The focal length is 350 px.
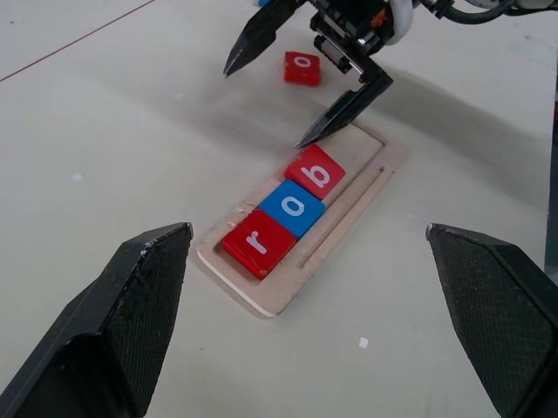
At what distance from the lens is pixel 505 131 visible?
0.989ft

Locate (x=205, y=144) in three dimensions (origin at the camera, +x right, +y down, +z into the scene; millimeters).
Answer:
(-48, -44, 228)

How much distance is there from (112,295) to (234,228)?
13.2cm

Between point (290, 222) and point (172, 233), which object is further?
point (290, 222)

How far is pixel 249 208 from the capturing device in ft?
0.681

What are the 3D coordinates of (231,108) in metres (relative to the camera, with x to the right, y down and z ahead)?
(-0.034, -0.074, 0.250)

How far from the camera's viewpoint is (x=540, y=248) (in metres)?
0.235

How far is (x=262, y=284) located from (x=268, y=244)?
0.075 ft

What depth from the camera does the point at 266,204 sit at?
0.680 ft

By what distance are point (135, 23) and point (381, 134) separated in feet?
0.719

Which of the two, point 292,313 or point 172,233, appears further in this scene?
point 292,313

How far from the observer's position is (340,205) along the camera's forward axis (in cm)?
22.3

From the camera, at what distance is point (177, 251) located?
0.300 feet

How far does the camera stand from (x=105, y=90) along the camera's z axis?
0.235 metres

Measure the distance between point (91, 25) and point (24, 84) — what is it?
3.08 inches

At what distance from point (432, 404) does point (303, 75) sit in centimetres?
23.9

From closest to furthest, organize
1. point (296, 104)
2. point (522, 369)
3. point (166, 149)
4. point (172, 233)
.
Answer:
point (522, 369) < point (172, 233) < point (166, 149) < point (296, 104)

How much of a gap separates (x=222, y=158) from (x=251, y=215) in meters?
0.048

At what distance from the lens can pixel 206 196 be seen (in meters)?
0.207

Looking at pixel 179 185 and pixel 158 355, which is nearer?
pixel 158 355

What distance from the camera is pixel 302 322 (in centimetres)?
17.9

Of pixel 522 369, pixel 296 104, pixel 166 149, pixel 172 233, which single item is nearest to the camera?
pixel 522 369

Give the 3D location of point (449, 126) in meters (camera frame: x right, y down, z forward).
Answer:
(0.144, -0.071, 0.290)
